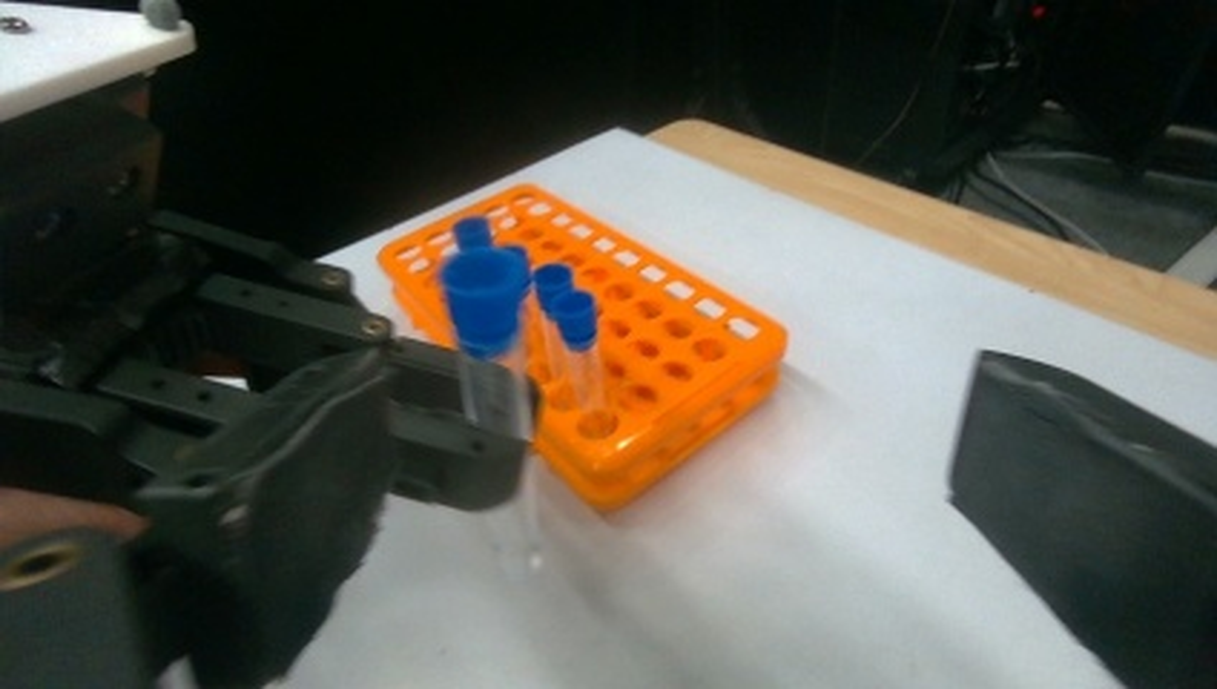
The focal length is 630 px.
- A robot reported the blue cap near (483, 274) as the more distant object compared with the blue-capped tube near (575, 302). Was that report accurate?
A: yes
B: no
- B
- After exchanging the positions of the blue-capped tube and the blue cap near (483, 274), would the camera see the blue cap near (483, 274) as the more distant of the two?
A: yes
B: no
- A
